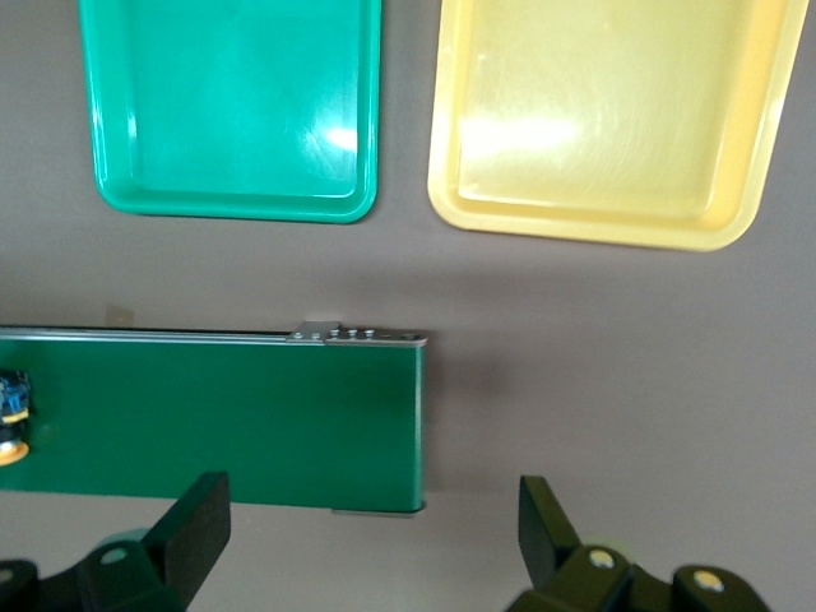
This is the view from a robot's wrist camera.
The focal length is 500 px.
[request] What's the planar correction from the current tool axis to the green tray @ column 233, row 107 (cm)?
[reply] Move the gripper 14.3 cm left and 20.4 cm up.
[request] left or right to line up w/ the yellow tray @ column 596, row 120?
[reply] Right for the yellow tray @ column 596, row 120.
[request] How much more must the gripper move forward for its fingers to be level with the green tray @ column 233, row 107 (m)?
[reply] It's 0.295 m.
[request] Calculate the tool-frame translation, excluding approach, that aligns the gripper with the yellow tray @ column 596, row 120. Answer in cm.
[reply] Go 16.8 cm right and 18.7 cm up.
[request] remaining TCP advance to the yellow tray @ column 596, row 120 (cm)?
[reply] I'd say 27.0 cm.
